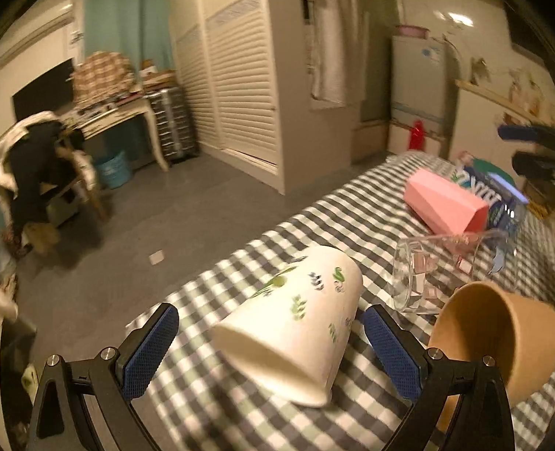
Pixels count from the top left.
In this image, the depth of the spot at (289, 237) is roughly 0.8 feet.
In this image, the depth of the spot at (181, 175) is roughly 5.5 feet.
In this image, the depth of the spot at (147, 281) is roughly 2.8 feet.
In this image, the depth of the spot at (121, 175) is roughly 5.5 feet.
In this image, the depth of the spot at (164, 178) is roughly 5.5 feet.
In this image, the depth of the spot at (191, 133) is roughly 5.9 feet.
